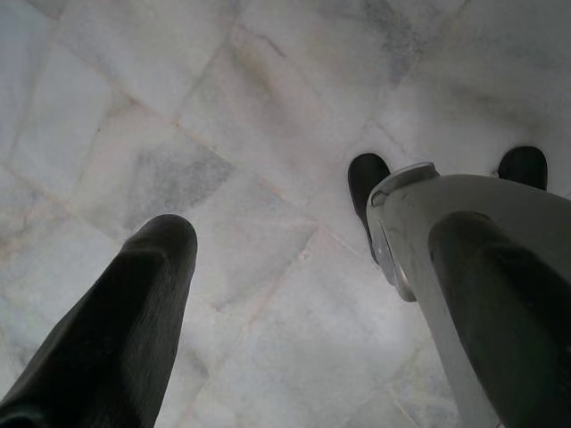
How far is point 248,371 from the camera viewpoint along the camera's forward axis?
2.134 ft

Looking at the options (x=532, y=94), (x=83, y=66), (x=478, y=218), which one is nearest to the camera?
(x=478, y=218)

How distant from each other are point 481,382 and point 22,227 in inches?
31.34

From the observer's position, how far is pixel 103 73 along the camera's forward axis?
0.615 meters

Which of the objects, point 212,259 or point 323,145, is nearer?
point 323,145

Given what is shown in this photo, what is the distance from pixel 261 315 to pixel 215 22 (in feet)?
1.609

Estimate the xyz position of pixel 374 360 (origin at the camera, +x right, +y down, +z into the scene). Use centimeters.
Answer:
(14.6, 24.8, 62.0)

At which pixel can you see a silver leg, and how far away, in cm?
[464,267], 8.2 cm

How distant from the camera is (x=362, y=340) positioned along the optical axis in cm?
61.8

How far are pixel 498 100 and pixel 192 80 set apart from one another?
0.471 m

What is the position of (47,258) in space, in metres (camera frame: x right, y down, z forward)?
(-0.447, 0.080, 0.675)

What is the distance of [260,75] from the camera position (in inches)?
22.66

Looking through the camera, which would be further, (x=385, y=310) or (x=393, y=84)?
(x=385, y=310)

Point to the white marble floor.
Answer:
[178,116]

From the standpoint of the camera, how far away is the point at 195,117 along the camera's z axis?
23.45 inches

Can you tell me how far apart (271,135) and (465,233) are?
1.692ft

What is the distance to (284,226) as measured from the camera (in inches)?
23.82

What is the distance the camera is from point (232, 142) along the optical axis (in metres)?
0.593

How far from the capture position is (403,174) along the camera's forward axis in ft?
1.020
